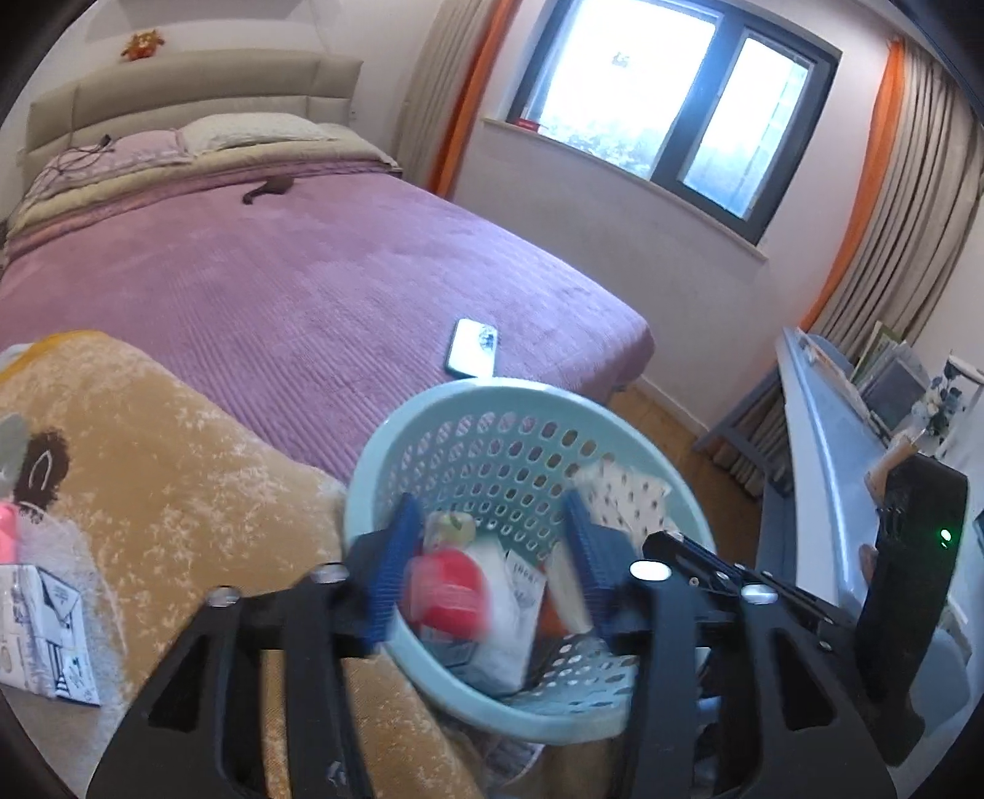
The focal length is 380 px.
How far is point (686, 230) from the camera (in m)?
1.372
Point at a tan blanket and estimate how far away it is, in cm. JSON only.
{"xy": [185, 480], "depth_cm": 13.0}
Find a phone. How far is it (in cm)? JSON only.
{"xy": [472, 355], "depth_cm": 60.6}
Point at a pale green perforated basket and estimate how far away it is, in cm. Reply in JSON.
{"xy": [523, 394], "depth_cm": 30.4}
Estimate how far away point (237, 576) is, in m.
0.116
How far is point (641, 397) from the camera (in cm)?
177.2
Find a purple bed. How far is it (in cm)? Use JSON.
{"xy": [296, 271], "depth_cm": 63.8}
